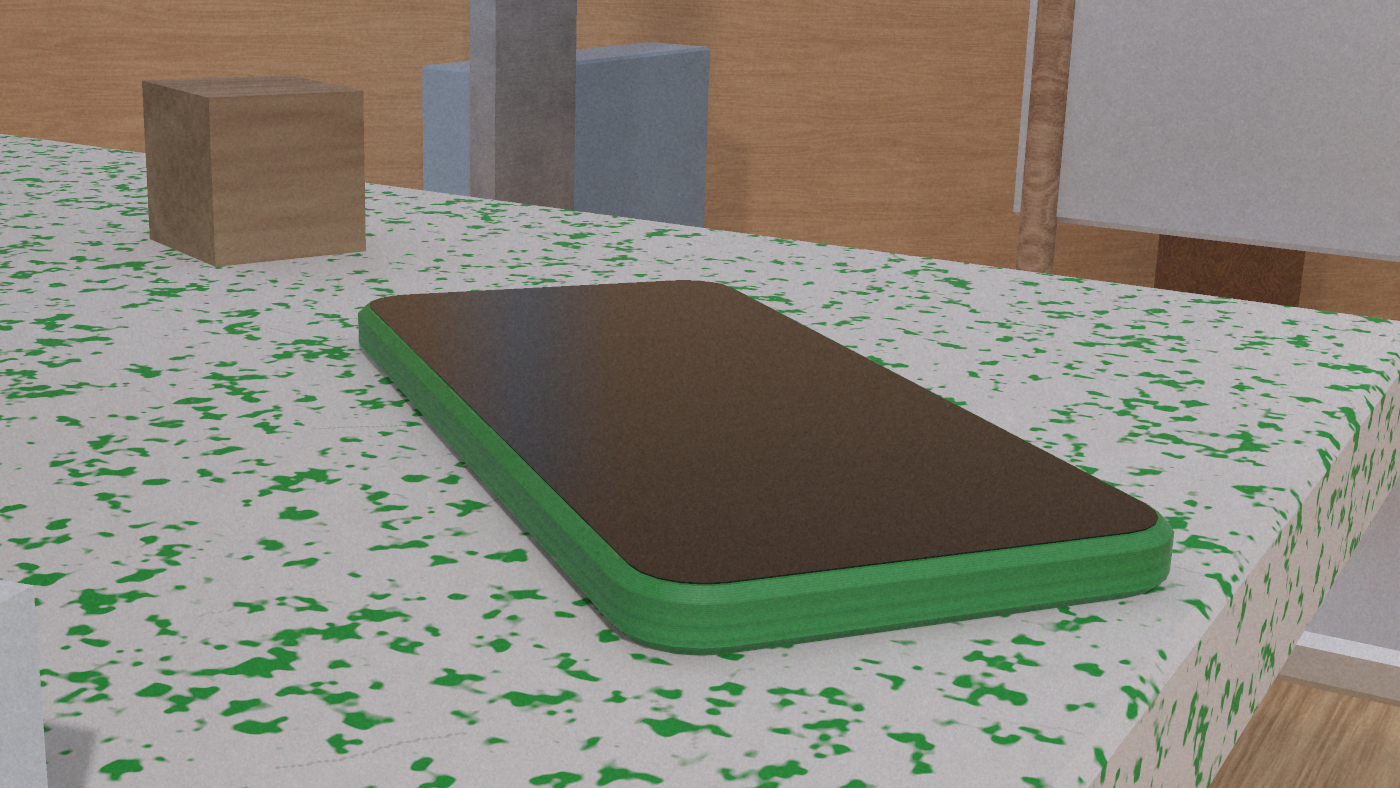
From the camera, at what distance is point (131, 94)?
2.476 m

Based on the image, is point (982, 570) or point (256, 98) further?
point (256, 98)

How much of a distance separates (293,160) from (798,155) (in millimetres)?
2429

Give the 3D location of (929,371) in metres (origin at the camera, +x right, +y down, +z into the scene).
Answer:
(0.040, -0.004, 0.313)

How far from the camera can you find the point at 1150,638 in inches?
7.92

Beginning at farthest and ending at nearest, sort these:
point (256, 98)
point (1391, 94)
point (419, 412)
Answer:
point (1391, 94) > point (256, 98) > point (419, 412)

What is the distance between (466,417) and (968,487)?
7.2cm

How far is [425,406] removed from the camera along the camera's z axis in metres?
0.269

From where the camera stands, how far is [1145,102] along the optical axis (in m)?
1.289

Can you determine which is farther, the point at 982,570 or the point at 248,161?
the point at 248,161

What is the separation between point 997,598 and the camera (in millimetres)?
203

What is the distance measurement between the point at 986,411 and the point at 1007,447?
0.156ft

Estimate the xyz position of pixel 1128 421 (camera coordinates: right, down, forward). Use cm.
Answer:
(6.9, 0.4, 28.6)

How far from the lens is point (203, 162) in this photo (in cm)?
37.4

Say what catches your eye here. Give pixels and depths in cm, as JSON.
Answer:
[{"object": "cube", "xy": [254, 168], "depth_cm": 37.7}]

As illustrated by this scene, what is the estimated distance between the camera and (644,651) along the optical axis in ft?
0.634

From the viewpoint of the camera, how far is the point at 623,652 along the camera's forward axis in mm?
193

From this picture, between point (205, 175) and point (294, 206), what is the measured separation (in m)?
0.020
